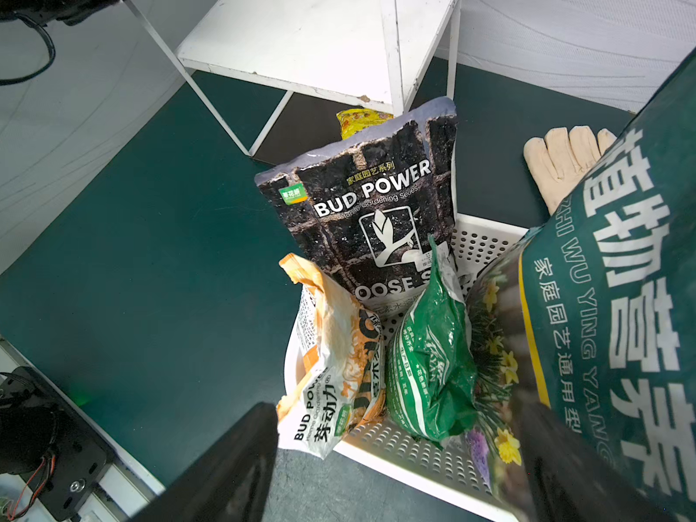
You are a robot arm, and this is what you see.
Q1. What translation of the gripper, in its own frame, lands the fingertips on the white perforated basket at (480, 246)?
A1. right 4.1 inches, down 2.5 inches, forward 10.3 inches

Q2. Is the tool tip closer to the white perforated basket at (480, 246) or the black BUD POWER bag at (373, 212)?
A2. the black BUD POWER bag

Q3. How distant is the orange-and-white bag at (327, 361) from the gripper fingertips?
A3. 4.6 inches

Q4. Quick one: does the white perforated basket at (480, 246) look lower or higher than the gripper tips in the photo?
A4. higher

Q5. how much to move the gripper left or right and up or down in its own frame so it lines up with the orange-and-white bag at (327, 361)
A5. left 1.8 inches, down 2.5 inches

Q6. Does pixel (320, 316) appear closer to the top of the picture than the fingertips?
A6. yes

